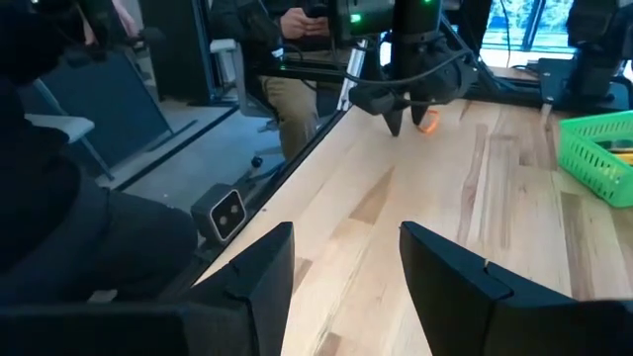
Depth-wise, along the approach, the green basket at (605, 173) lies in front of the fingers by 22.6 centimeters.
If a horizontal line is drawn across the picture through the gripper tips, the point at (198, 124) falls above it.
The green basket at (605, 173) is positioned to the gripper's right.
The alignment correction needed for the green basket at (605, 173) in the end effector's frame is 29.4 centimeters right and 6.0 centimeters down.
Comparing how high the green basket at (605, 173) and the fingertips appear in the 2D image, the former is higher.
